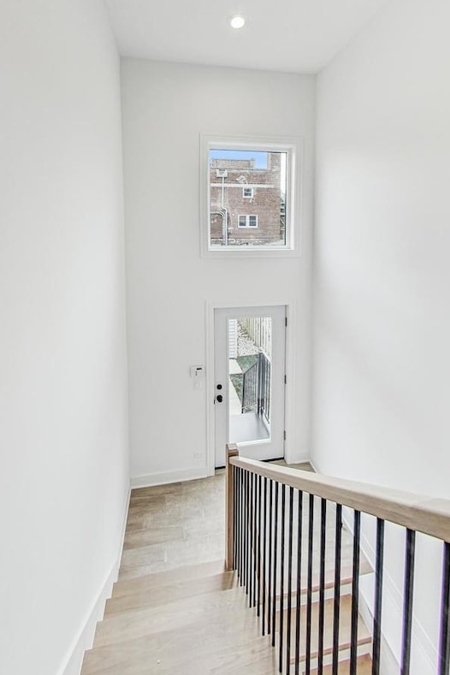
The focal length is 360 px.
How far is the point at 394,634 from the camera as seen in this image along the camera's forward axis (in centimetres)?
277

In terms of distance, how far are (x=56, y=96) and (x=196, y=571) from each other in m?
3.11

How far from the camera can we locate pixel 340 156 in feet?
10.8

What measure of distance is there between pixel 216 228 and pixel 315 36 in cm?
189

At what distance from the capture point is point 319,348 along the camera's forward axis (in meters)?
4.06

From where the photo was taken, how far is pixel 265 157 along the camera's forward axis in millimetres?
3849

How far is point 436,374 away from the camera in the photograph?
7.58 feet

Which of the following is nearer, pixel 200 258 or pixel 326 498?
pixel 326 498

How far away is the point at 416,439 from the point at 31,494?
2.34 m

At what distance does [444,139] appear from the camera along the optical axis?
2.09 m

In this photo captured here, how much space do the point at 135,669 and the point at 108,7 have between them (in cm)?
402

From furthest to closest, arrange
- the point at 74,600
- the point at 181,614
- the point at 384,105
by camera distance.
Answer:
1. the point at 384,105
2. the point at 181,614
3. the point at 74,600

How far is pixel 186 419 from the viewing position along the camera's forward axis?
163 inches

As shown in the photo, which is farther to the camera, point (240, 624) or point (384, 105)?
point (384, 105)

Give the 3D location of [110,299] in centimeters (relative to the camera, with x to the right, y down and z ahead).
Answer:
(-90, -31, 279)

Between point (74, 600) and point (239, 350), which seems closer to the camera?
point (74, 600)

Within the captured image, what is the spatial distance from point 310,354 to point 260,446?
127cm

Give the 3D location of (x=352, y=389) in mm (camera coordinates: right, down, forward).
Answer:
(1162, 461, 3376)

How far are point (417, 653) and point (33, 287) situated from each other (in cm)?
322

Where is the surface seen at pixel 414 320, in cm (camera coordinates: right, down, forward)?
(128, -13, 248)

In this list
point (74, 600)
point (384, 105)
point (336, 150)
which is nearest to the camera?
point (74, 600)

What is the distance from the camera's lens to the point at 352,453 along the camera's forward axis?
135 inches

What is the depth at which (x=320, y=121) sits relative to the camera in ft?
11.9
